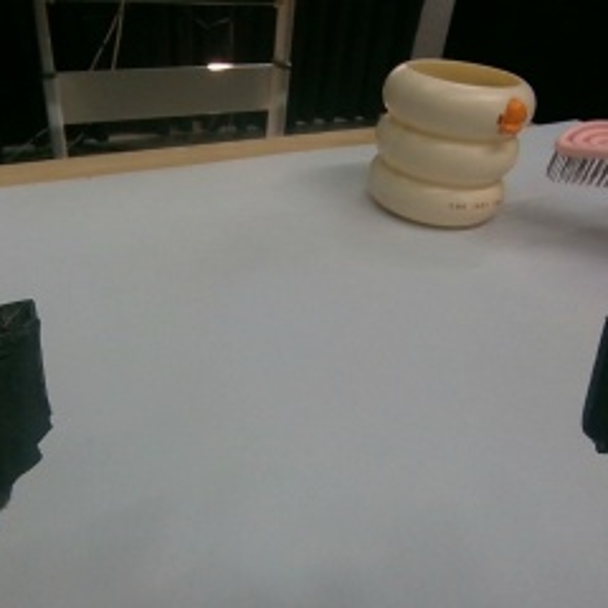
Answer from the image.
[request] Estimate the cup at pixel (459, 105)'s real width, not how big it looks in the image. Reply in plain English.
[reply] My estimate is 9.7 centimetres.
